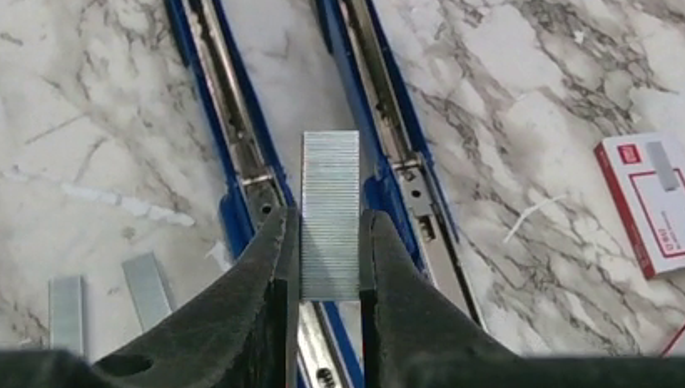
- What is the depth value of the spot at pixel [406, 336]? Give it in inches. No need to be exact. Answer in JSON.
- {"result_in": 3}
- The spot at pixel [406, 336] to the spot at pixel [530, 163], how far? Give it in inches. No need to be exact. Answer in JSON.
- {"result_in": 11}
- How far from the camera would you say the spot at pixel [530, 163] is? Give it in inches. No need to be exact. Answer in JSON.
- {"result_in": 14}
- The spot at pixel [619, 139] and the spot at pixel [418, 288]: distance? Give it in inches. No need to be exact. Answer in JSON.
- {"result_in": 11}
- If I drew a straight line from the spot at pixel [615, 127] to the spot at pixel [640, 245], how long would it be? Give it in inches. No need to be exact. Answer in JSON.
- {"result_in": 3}
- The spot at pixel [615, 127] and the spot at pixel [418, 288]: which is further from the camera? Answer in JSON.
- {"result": "spot at pixel [615, 127]"}
